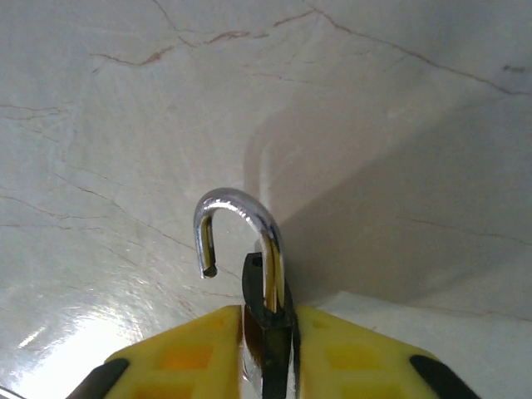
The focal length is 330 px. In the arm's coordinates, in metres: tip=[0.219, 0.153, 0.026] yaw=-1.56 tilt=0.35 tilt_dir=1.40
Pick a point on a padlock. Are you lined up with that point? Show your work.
Padlock: pixel (267, 328)
Spot straight below the gripper: (267, 323)
Offset right in the image ≈ 0.004 m
Offset up in the image ≈ 0.011 m
Image right, in the arm's axes = (cos(yaw), sin(yaw)) = (cos(-1.56), sin(-1.56)) = (0.011, -1.000)
Image up, in the arm's axes = (-sin(yaw), cos(yaw)) = (1.000, 0.011)
Move = offset right * image right + offset up * image up = 0.004 * (0.011, -1.000) + 0.011 * (1.000, 0.011) = (0.011, -0.004) m
Target = tip + move = (0.219, 0.153) + (0.011, -0.004) = (0.230, 0.149) m
Length of the move = sqrt(0.011^2 + (-0.004)^2) = 0.012 m
Lined up (within 0.02 m)? 0.012 < 0.02, so yes
